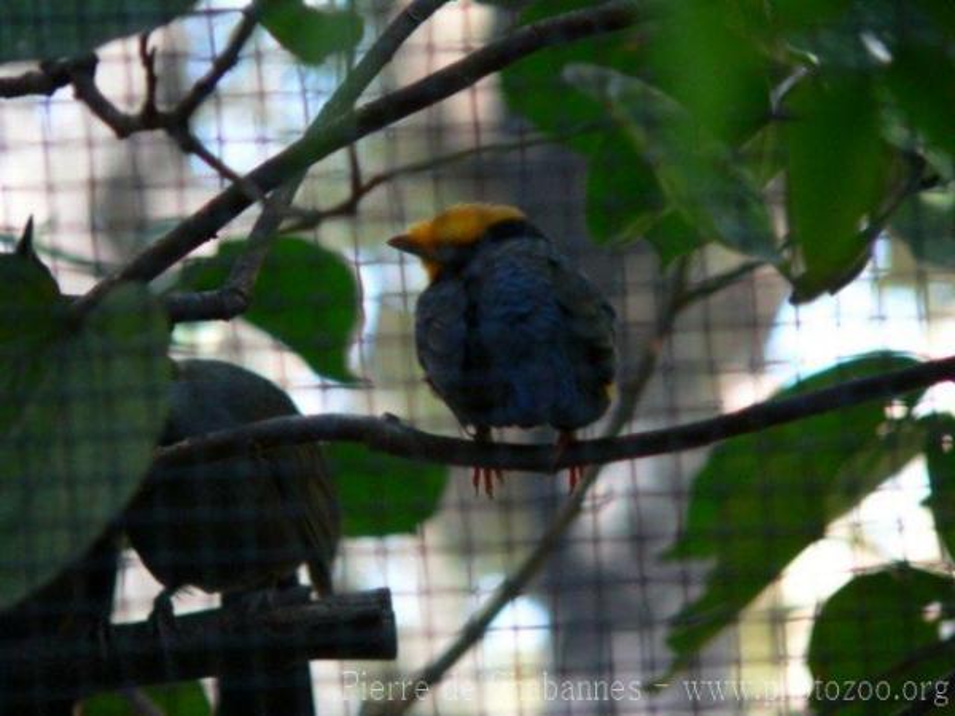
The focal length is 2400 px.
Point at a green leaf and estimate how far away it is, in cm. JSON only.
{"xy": [783, 495], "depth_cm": 111.9}
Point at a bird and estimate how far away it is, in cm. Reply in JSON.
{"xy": [510, 325], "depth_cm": 115.0}
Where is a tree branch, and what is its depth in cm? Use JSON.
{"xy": [551, 459], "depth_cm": 107.1}
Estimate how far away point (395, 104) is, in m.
1.002
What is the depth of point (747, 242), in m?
0.867
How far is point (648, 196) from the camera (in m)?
1.116
